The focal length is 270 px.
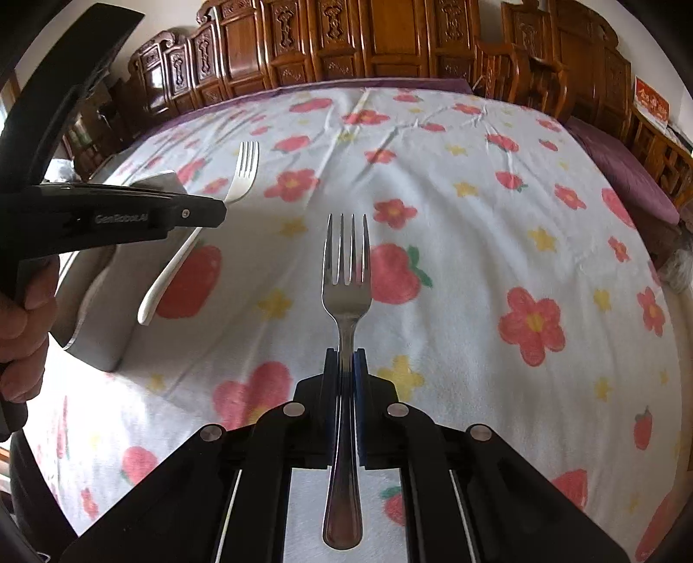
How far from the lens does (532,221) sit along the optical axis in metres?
0.188

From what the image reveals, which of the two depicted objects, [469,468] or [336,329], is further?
[336,329]

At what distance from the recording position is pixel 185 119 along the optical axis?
0.961 metres

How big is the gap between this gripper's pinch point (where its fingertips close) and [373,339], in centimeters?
3.1

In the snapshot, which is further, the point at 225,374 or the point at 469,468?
the point at 225,374

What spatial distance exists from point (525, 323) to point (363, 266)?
0.371 ft

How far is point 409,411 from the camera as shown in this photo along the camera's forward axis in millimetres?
78

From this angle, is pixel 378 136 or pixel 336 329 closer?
pixel 336 329

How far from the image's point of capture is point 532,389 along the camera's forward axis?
0.122 meters

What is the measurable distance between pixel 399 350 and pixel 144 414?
0.191 m

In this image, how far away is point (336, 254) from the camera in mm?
163

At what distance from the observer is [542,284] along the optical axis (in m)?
0.157

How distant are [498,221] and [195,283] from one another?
26.0cm

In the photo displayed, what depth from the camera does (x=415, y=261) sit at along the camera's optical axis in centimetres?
18.1

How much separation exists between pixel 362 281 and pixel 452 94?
478 millimetres

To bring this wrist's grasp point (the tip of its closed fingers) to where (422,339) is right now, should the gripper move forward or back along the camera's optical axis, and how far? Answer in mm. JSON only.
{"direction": "forward", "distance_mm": 22}

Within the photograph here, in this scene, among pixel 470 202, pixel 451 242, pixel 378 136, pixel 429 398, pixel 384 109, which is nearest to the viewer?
pixel 429 398

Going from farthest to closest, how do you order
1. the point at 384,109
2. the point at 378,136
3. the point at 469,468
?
1. the point at 384,109
2. the point at 378,136
3. the point at 469,468

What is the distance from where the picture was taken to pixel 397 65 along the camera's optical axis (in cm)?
76.8

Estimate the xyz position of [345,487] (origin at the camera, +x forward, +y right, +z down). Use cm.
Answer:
(7.7, 0.0, 7.0)

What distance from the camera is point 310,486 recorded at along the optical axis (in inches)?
4.48

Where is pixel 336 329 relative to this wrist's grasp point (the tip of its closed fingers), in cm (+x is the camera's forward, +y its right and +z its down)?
(3.2, -0.6, -1.4)

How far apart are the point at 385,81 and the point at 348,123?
72.9 centimetres

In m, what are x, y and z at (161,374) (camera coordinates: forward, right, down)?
(0.158, -0.136, 0.061)

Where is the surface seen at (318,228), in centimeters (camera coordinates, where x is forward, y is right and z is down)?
(20.9, -2.2, -5.1)

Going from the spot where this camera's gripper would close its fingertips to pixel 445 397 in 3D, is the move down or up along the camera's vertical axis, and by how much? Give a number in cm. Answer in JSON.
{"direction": "down", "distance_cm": 2.1}

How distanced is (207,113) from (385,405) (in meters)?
1.370
